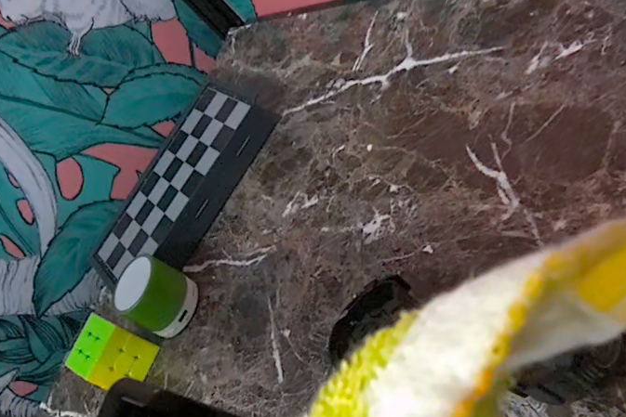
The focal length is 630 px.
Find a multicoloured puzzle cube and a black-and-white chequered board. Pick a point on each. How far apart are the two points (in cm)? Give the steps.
Multicoloured puzzle cube: pixel (109, 357), depth ≈ 59.7 cm
Black-and-white chequered board: pixel (195, 171), depth ≈ 65.7 cm
Difference in the image plane ≈ 18.8 cm
Depth difference = 65.7 − 59.7 = 6.0 cm
Total distance = √(difference in the image plane² + depth difference²) = √(18.8² + 6.0²) = 19.7 cm
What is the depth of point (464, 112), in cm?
50.5
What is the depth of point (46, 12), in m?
0.719
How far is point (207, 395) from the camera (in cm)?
55.5
